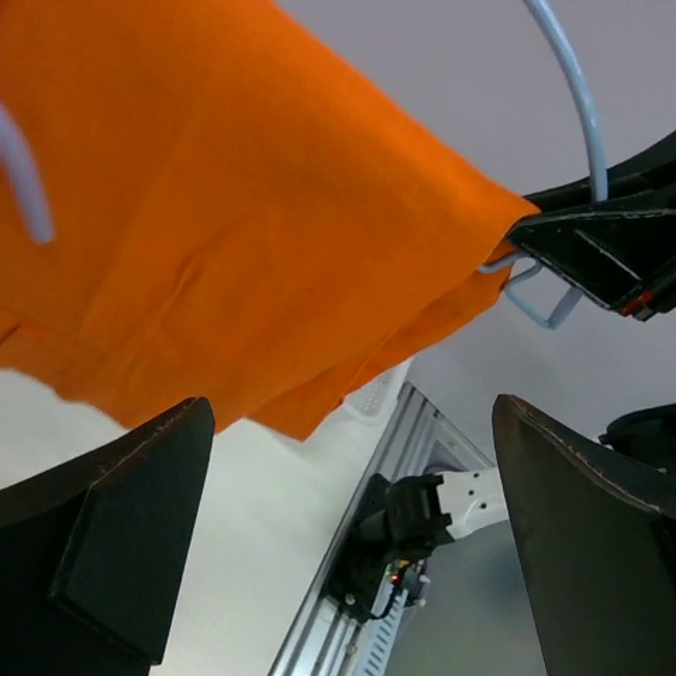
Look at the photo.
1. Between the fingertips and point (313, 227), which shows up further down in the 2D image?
In the 2D image, the fingertips appear further down.
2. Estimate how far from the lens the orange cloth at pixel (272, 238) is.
Maybe 10.6 in.
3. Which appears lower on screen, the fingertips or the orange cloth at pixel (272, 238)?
The fingertips are lower in the 2D image.
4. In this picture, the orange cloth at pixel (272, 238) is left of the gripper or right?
Left.
